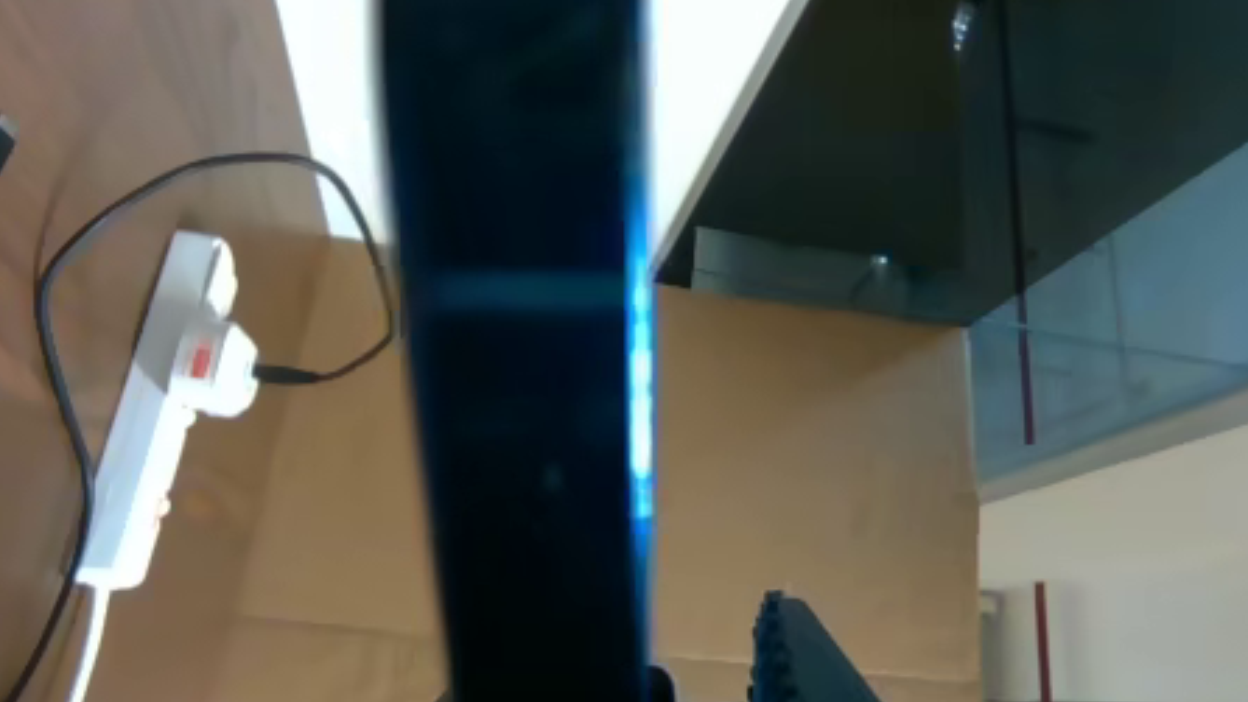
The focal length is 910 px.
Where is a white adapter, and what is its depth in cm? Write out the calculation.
Location: (194, 378)
Endpoints: (127, 588), (232, 251)
Span in the image = sqrt((232 - 127)^2 + (588 - 251)^2) = 353 px
Real span: about 20.6 cm
Depth = focal length * real span / span in the image = 910 * 20.6 / 353 = 53.1 cm
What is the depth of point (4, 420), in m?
0.388
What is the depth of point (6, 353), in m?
0.381
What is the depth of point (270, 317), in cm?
82.5
